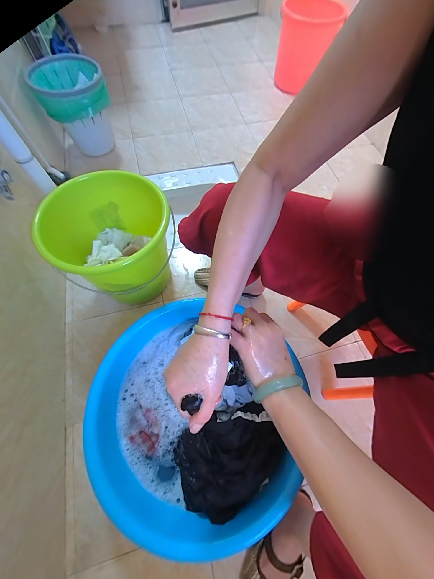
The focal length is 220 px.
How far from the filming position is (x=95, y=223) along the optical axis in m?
0.704

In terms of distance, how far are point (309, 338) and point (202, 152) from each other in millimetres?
995

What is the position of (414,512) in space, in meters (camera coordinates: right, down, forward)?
(0.146, 0.164, 0.164)

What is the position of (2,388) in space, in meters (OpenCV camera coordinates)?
(-0.448, 0.206, 0.463)

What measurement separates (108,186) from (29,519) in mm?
778

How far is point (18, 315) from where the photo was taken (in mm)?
536

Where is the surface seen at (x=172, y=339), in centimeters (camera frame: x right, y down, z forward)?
(-12.4, 14.0, 61.6)

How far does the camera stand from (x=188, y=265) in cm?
84.0

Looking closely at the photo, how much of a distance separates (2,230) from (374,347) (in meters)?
0.911

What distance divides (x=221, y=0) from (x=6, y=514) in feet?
8.822

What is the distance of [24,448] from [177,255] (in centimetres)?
65.3

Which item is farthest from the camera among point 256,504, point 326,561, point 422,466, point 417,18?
point 256,504

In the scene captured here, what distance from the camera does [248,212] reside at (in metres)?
0.271

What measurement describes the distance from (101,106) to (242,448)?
4.090 ft

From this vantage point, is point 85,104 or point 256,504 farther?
point 85,104

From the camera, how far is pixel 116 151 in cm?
104.5

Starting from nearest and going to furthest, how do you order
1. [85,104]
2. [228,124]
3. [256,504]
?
1. [256,504]
2. [85,104]
3. [228,124]

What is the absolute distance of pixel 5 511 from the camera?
1.313 ft

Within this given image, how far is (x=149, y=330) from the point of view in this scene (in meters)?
0.601

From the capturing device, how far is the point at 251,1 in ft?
5.632

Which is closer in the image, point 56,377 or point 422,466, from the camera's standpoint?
point 422,466

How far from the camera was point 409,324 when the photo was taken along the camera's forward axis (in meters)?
0.338
